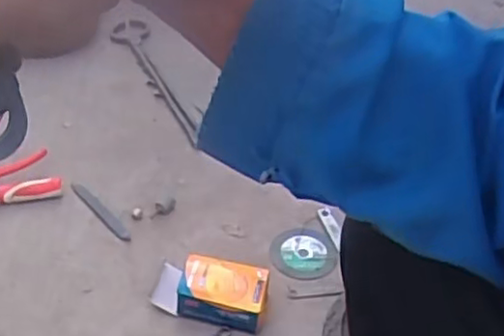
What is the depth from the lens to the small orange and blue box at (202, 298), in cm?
90.5
